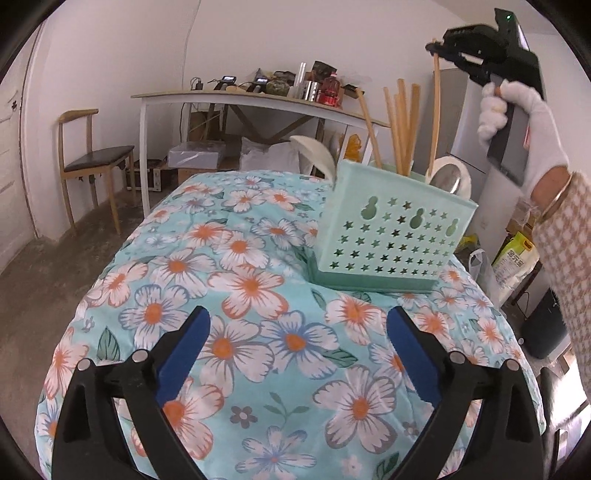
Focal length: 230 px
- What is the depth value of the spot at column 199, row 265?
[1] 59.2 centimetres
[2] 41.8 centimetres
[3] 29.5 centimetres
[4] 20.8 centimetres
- 4
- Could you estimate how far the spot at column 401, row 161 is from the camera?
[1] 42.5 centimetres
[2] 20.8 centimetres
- 2
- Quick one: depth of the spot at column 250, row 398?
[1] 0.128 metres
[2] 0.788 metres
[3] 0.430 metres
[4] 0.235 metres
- 1
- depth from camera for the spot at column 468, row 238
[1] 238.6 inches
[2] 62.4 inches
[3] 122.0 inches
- 2
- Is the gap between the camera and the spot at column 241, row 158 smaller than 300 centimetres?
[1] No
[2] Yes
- 2
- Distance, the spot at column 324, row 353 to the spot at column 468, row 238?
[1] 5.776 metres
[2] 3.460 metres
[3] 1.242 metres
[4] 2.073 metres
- 4
